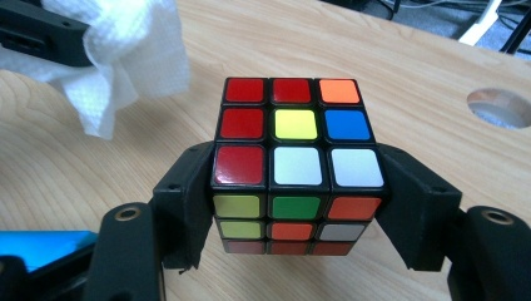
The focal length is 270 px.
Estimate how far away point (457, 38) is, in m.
1.344
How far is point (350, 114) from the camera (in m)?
0.089
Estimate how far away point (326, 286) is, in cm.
15.3
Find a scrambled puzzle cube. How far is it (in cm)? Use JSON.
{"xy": [294, 163], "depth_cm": 7.7}
